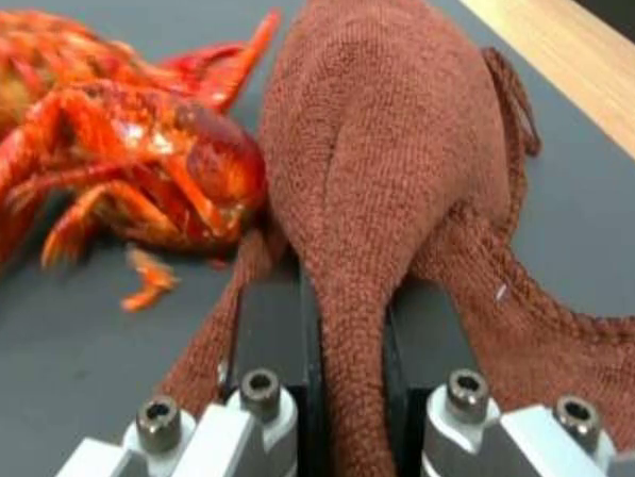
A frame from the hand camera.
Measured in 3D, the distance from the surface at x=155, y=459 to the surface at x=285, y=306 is 1.4in.
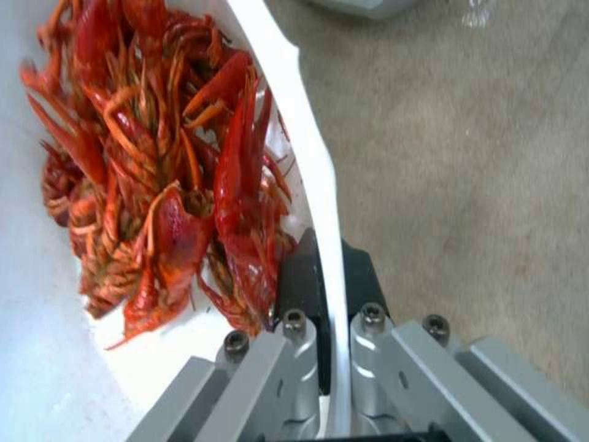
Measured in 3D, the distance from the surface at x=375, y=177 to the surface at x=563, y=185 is 14.1in.
